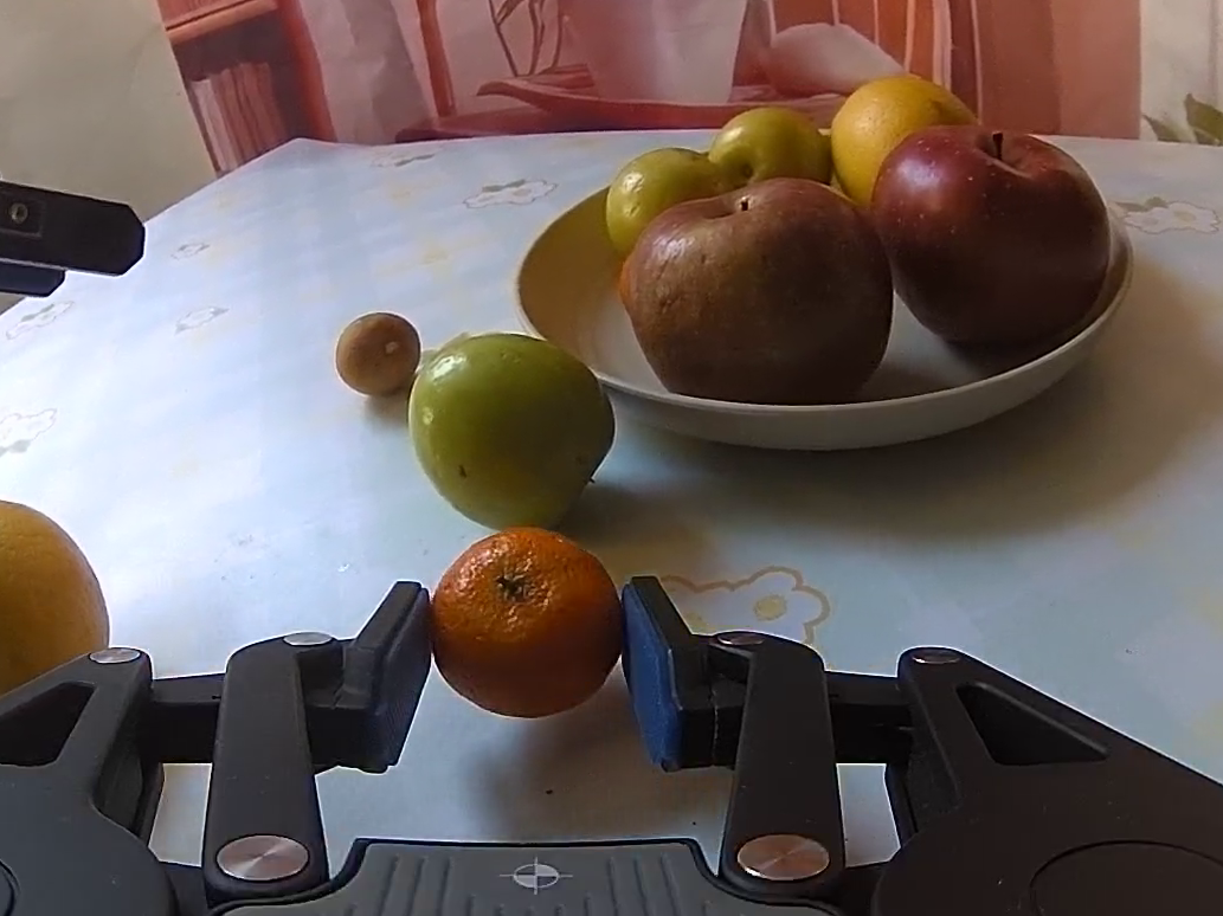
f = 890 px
**Turn the image a quarter turn counterclockwise. Which of the tangerine located at column 526, row 621 or the green apple would then be further right?**
the tangerine

**Should the photographer's focus distance for the tangerine located at column 526, row 621 be set farther or nearer compared with that for the green apple?**
nearer

**If the tangerine located at column 526, row 621 were put where the green apple is and the green apple where the tangerine located at column 526, row 621 is, would the green apple be moving away from the camera?**
no

**If y coordinates were measured upward from the bottom edge of the photo, which of the green apple or the tangerine located at column 526, row 621 would have the smaller y?**
the tangerine

